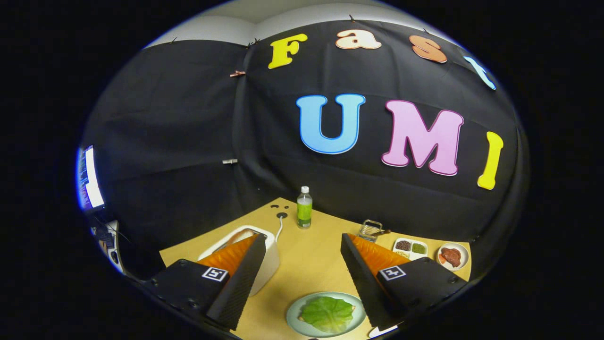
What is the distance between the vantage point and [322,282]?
0.351 meters

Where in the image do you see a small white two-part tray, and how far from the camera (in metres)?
[410, 249], 0.419 metres

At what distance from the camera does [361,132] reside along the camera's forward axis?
58.6 centimetres

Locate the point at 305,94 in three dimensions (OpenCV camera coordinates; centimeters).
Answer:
(-0.5, -45.6, 65.5)

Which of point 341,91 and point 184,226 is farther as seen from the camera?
point 184,226

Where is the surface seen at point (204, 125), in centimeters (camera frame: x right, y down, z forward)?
(-61.7, -35.0, 73.6)

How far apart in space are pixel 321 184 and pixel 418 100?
632mm

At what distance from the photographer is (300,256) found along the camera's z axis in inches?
18.22

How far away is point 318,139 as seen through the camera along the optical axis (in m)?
0.693

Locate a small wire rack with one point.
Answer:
(371, 230)

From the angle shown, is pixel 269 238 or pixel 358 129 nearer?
pixel 269 238

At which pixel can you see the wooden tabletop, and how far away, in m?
[308,255], 0.470 m

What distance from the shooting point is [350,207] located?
708 mm

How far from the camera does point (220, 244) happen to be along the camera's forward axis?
0.298 metres

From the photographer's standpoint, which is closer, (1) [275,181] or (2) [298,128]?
(2) [298,128]

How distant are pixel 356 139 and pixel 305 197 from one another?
34.2cm

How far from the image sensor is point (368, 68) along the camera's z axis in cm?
46.8

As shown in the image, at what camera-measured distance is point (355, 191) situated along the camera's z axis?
0.673 meters

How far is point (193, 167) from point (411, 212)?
45.70 inches

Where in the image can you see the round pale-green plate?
(295,309)

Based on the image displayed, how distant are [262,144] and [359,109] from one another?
1.933 feet

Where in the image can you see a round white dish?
[453, 256]

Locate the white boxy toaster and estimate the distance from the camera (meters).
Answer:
(269, 257), 0.331 meters
